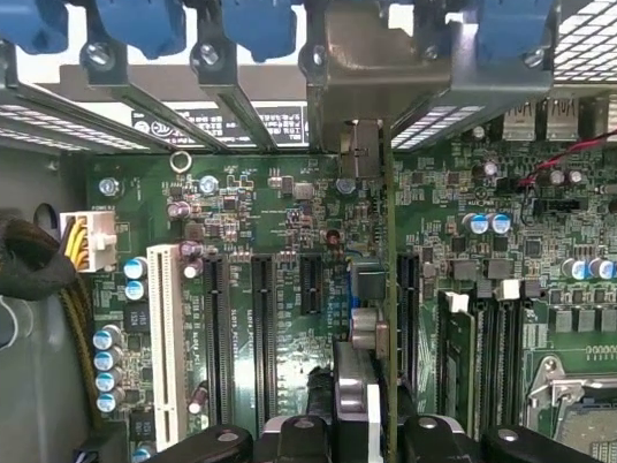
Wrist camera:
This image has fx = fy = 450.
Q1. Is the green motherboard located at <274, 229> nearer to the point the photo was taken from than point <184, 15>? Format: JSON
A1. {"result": false}

